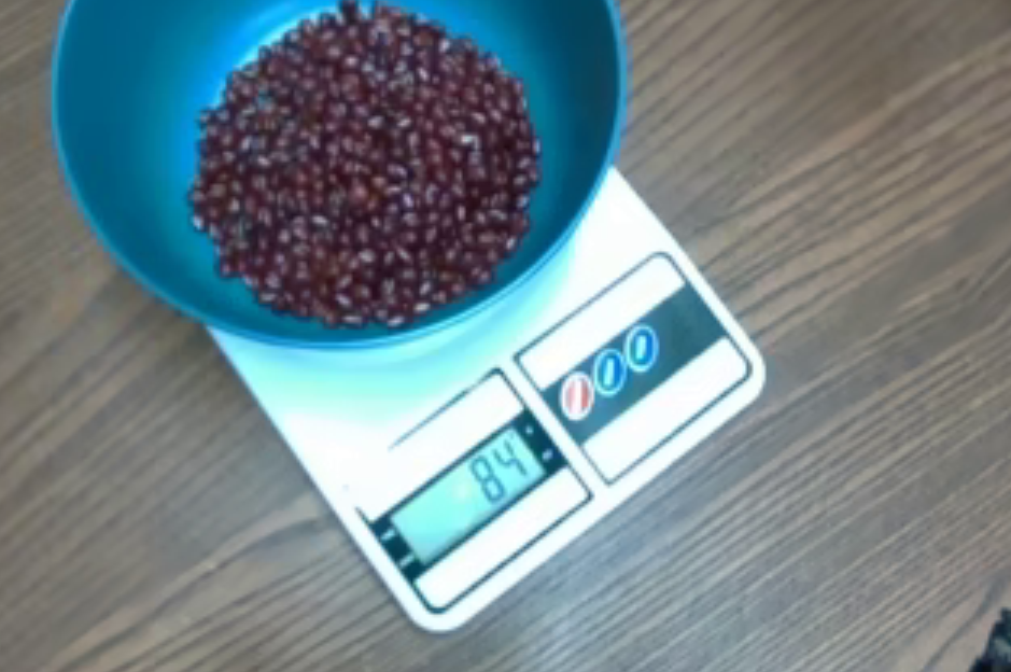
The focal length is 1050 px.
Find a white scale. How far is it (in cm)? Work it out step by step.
Position in the image: (476, 434)
Edge pixels: (323, 489), (676, 245)
Size in pixels = √((676 − 323)² + (489 − 245)²) = 429 px
Actual size ≈ 15.0 cm
Depth = focal length × actual size ÷ size in pixels = 1050 × 15.0 ÷ 429 = 36.7 cm
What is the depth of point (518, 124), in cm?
36.0
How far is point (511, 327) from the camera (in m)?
0.366
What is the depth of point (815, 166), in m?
0.407
